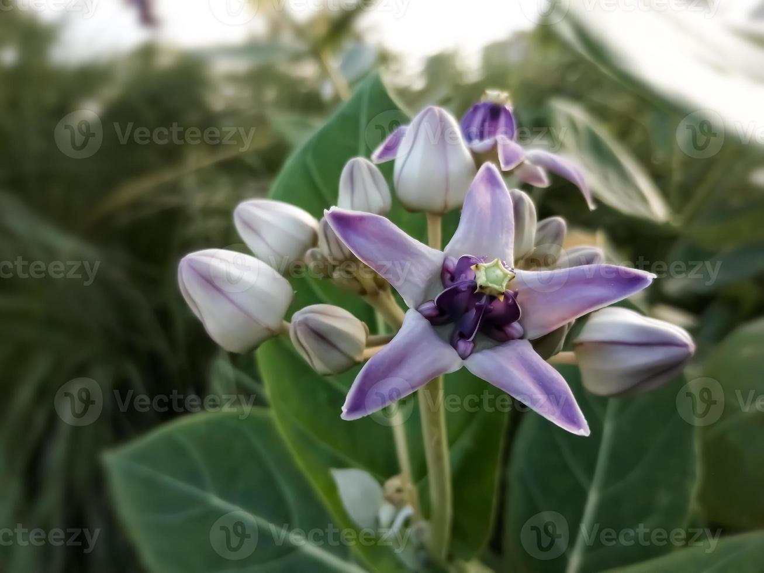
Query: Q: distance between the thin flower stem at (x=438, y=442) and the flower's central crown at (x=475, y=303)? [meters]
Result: 0.023 metres
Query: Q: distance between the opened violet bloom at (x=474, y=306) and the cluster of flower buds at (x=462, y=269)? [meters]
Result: 0.005 metres
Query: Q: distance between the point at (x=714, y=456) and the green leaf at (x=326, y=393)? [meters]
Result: 0.079 metres
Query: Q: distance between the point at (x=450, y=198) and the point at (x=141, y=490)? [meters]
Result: 0.086 metres
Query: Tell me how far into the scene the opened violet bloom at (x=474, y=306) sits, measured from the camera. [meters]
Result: 0.100 metres
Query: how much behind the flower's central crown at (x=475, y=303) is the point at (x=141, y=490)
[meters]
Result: 0.053 metres
